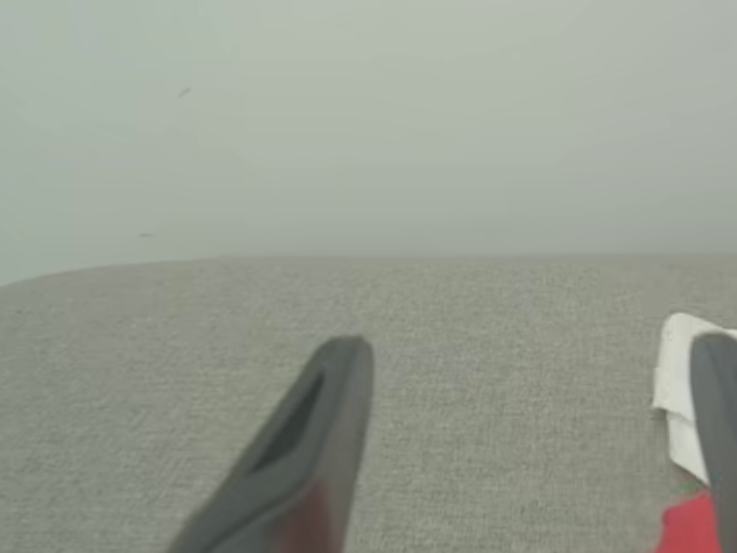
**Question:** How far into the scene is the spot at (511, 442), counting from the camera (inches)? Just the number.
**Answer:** 10.7

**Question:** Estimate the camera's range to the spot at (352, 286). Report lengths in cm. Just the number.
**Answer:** 40.1

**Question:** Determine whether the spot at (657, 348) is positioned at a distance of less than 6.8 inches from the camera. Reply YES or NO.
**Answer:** NO

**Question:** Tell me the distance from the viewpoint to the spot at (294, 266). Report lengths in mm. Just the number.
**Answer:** 436

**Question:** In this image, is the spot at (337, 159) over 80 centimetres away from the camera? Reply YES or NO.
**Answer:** NO

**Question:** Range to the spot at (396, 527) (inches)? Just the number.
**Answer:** 9.7

